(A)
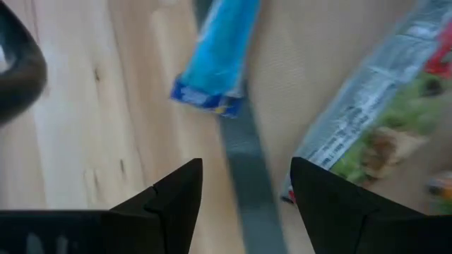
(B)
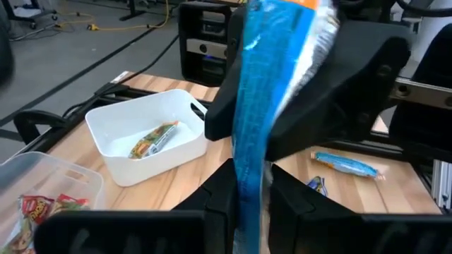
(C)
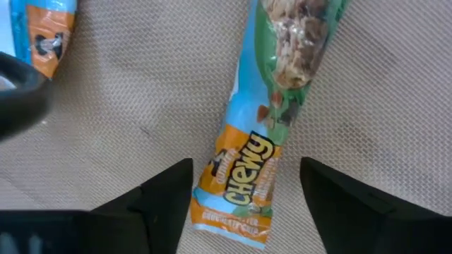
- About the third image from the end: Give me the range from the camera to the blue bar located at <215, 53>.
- The camera's distance to the blue bar located at <215, 53> comes out to 0.125 m.
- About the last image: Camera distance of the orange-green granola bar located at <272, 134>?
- The estimated depth of the orange-green granola bar located at <272, 134> from the camera is 0.091 m.
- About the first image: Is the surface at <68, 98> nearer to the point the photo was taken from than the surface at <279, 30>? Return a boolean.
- False
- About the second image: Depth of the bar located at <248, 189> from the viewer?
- The distance from the camera to the bar located at <248, 189> is 0.085 m.
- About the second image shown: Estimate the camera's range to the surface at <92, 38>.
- The distance from the camera to the surface at <92, 38> is 3.336 m.
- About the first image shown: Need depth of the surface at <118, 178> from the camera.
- The camera is separated from the surface at <118, 178> by 0.172 m.
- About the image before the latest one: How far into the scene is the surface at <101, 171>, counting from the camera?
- The camera is separated from the surface at <101, 171> by 0.404 m.
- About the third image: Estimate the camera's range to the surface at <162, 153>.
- The image puts the surface at <162, 153> at a depth of 0.122 m.
